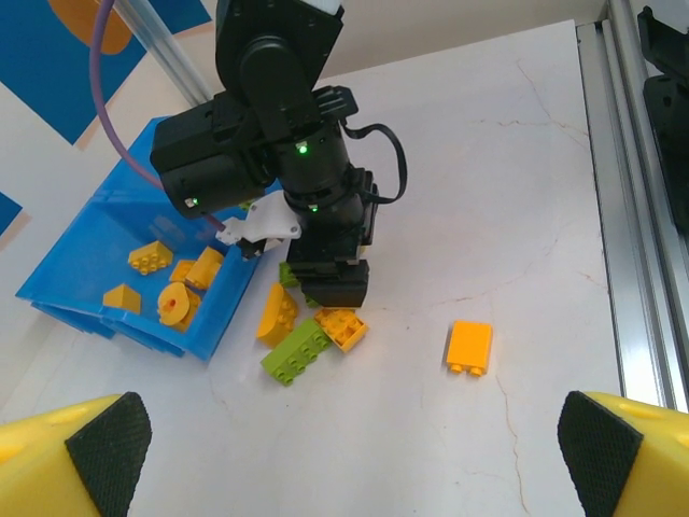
depth to pixel (520, 405) ... 323mm.
depth to pixel (53, 52) ... 626mm.
depth to pixel (112, 448) ... 81mm.
depth to pixel (114, 456) ... 82mm.
depth to pixel (371, 385) ... 378mm.
depth to pixel (86, 427) ... 74mm.
pixel (478, 432) depth from viewpoint ... 324mm.
